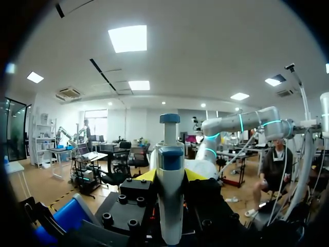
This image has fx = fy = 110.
Is the spot at (180, 77) more distant from the camera than 6.2 m? -> No
Is the spot at (240, 95) more distant from the camera than 3 m? -> Yes
Is the spot at (183, 131) more distant from the camera than 13 m? -> No
Is the spot at (190, 155) more distant from the camera than 3.1 m? -> Yes
Is the spot at (137, 160) more distant from the camera than 4.9 m? -> No
